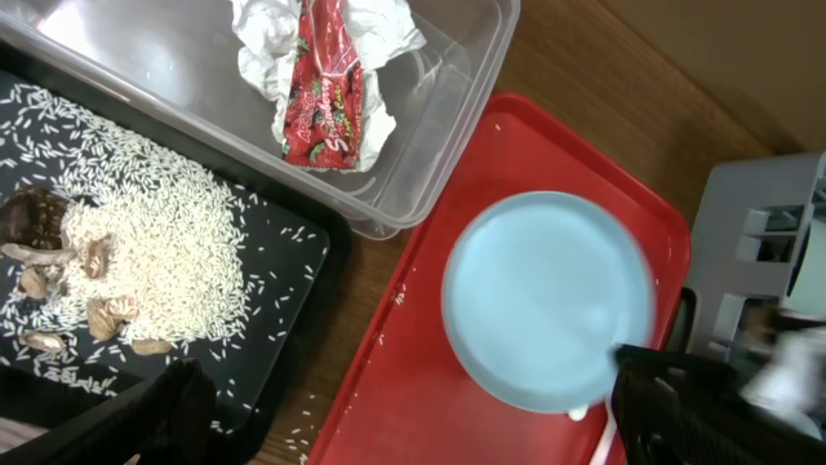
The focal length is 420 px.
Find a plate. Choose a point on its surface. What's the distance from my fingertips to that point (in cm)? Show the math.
Where the fingertips would meet: at (409, 382), depth ≈ 9.5 cm
Plate: at (549, 289), depth ≈ 37.5 cm
Forward = object depth - fingertip depth = 37.5 - 9.5 = 28.0 cm
Right of the fingertips ≈ 12.3 cm
Down from the fingertips ≈ 1.6 cm
Straight-line distance = √(forward² + right² + down²) = √(28.0² + 12.3² + 1.6²) = 30.6 cm
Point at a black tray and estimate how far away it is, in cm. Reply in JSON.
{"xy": [39, 402], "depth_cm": 26.4}
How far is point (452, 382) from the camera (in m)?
0.365
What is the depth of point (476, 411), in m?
0.371
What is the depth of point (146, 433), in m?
0.073
